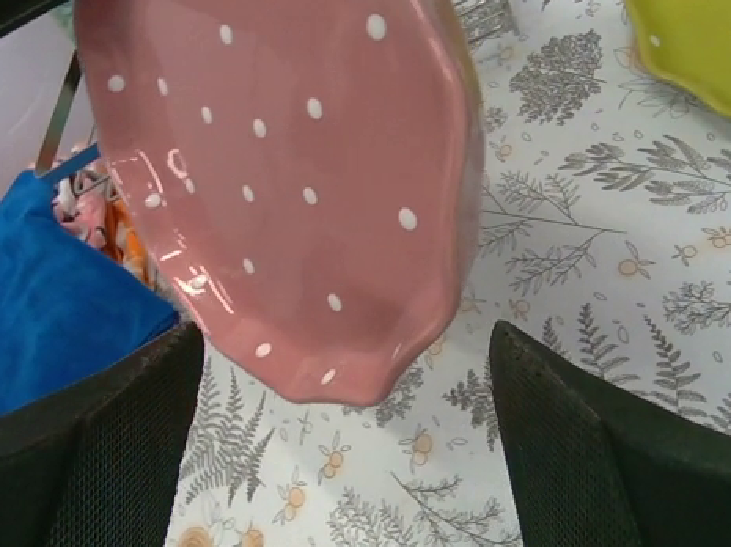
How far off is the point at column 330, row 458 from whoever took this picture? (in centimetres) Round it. 37 centimetres
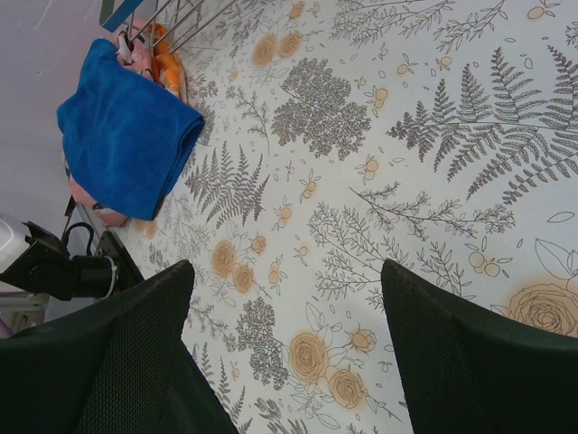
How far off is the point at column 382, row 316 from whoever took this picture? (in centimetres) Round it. 25 centimetres
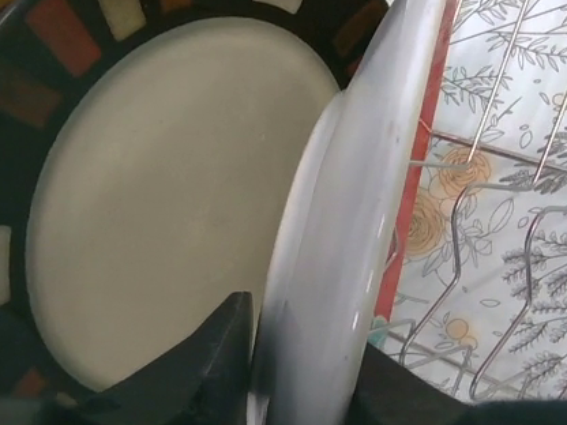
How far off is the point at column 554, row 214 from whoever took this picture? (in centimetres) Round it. 27 centimetres
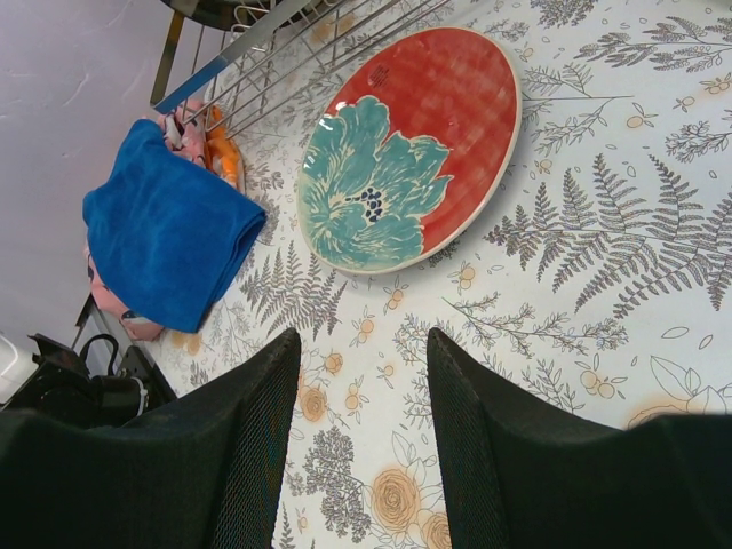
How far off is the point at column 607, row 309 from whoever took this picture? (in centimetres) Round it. 26 centimetres
